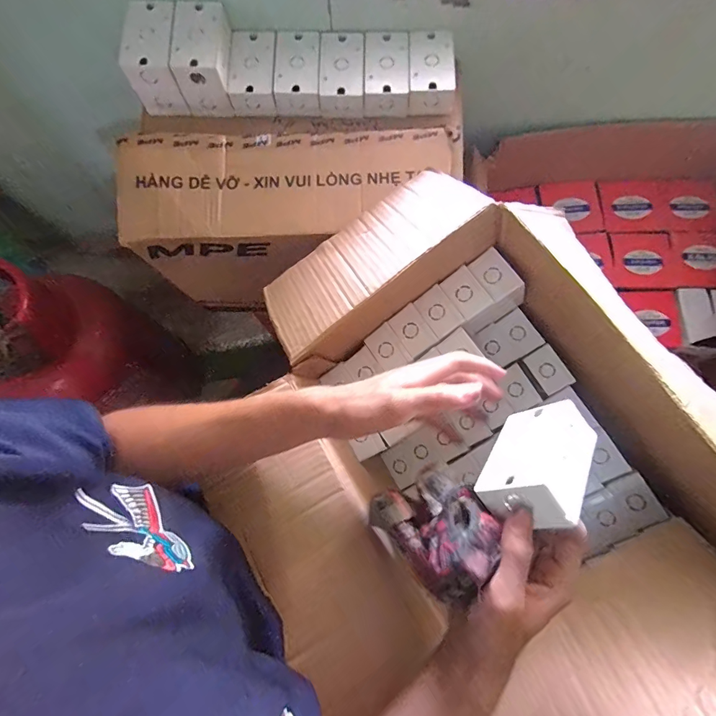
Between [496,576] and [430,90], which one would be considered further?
[430,90]

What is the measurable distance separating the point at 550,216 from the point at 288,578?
0.499 metres

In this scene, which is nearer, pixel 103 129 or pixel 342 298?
pixel 342 298

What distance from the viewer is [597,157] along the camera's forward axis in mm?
823

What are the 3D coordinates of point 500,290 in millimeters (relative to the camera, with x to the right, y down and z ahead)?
(175, -83, 500)

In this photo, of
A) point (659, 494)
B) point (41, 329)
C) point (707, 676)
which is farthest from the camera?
point (41, 329)

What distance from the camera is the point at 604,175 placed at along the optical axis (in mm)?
865

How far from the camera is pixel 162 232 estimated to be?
56.9 cm

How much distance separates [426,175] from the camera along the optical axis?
521mm

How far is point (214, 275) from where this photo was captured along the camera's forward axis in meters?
0.795

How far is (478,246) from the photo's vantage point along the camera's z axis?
0.498 meters

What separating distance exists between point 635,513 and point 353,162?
23.03 inches

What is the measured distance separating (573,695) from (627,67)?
87.0 cm

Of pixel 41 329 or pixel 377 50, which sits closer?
pixel 377 50

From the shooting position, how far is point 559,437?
325mm

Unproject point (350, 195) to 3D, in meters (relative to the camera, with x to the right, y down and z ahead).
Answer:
(-0.010, -0.225, 0.563)

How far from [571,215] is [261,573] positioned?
0.881 metres

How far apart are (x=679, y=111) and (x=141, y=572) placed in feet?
3.503

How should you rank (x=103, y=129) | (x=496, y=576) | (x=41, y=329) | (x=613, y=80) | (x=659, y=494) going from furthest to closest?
(x=41, y=329), (x=103, y=129), (x=613, y=80), (x=659, y=494), (x=496, y=576)

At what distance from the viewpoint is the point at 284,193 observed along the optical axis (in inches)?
22.32

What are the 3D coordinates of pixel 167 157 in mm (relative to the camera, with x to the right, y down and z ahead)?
(-264, -277, 563)

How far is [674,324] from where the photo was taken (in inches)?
31.97

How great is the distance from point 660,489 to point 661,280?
22.10 inches
